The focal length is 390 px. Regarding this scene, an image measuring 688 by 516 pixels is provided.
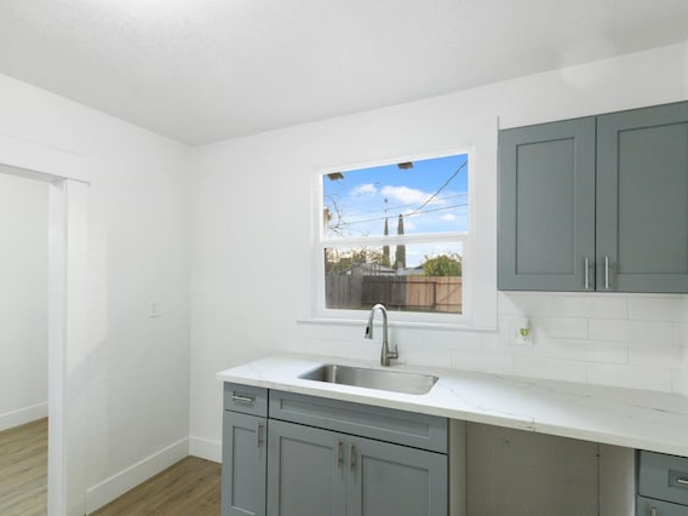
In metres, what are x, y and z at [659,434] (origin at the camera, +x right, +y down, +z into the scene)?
(1.13, 0.63, 1.39)

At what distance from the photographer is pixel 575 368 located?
2.00 m

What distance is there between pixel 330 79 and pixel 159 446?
281cm

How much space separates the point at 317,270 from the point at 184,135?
1.46 metres

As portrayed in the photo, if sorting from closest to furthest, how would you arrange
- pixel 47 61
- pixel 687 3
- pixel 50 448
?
pixel 687 3 < pixel 47 61 < pixel 50 448

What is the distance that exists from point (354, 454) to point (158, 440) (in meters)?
1.83

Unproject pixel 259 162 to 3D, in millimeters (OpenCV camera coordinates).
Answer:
(-629, -713, 2971)

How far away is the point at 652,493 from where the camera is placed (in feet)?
4.52

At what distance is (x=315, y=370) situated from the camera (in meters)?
2.36

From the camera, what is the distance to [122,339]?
2.72m

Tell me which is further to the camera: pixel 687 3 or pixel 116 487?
pixel 116 487

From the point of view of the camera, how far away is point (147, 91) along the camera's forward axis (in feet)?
7.51

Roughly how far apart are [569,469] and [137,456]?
8.97 feet

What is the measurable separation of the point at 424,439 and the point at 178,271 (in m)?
2.28

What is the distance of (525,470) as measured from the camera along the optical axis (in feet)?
6.92

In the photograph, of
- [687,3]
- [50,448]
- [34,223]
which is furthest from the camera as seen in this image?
[34,223]

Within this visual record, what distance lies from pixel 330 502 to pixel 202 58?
2.24 m

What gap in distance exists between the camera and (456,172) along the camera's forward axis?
94.9 inches

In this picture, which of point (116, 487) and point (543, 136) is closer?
point (543, 136)

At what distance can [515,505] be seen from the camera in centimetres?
212

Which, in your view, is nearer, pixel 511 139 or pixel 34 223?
pixel 511 139

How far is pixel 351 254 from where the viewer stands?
108 inches

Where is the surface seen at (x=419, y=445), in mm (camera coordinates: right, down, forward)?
(332, 817, 1719)
